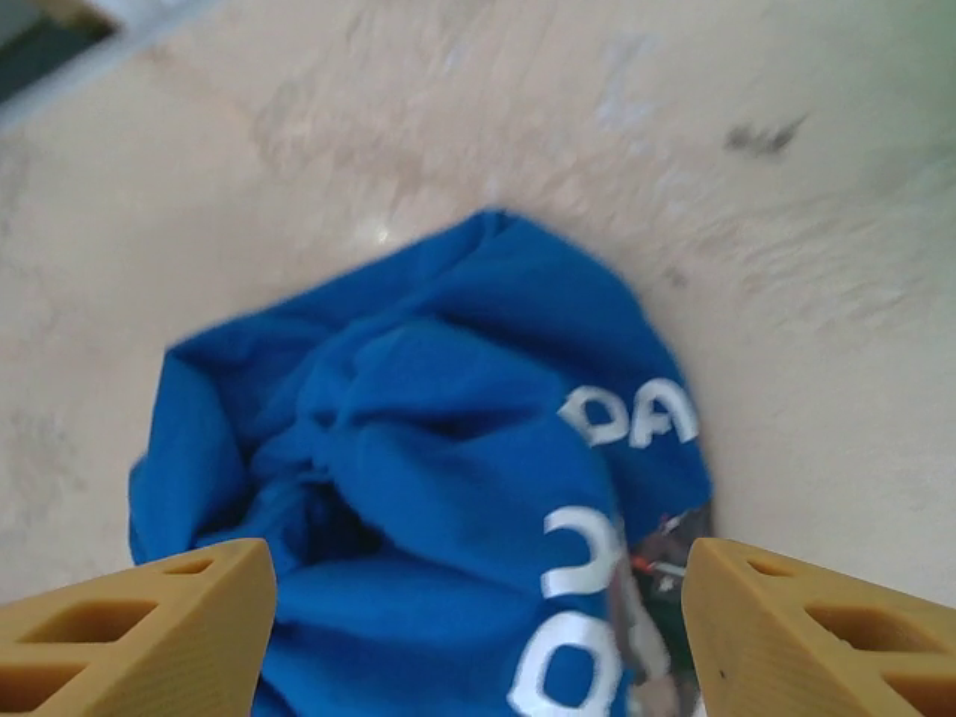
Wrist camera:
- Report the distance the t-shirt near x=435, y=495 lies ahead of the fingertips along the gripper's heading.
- In the gripper's forward direction, the gap from the tips to the t-shirt near x=435, y=495 measures 0.077 m.
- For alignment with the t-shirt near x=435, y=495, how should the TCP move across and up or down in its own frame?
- The alignment correction needed for the t-shirt near x=435, y=495 in the end effector's frame is 0.014 m to the left and 0.050 m down.
